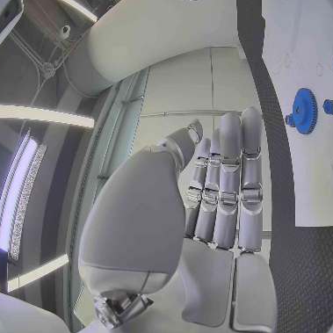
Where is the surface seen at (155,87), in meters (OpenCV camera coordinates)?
(-0.143, -0.838, 1.450)

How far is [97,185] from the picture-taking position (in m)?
1.483

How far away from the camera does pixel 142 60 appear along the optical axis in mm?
1290

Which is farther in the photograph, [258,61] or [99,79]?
[99,79]

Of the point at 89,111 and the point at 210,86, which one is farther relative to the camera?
the point at 89,111

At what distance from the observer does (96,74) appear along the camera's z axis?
1347 mm

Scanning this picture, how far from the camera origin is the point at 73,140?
4.367ft

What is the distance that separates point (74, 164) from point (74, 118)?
502 mm

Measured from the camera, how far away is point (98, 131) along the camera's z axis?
1556mm

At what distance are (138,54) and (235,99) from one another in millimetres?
1202

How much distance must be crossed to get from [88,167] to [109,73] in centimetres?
108.1

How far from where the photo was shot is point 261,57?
240 millimetres

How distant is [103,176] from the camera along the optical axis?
1540mm

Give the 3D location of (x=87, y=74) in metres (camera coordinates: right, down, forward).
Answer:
(-1.137, -1.056, 1.305)

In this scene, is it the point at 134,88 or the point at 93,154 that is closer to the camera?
the point at 93,154

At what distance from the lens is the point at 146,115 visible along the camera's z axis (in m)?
1.359

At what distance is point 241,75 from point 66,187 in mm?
2297

